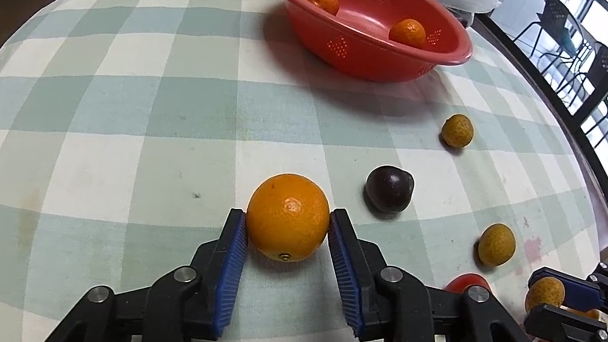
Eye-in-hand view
<question>Using only one horizontal arrow key, which one, right or left, walks a crosshair from the orange at (287, 213) onto the red tomato at (462, 282)?</question>
<answer>Right</answer>
<question>With x set to the orange at (287, 213)'s center column, would img[:, :x] contain the red tomato at (462, 282)'s center?</question>
<answer>No</answer>
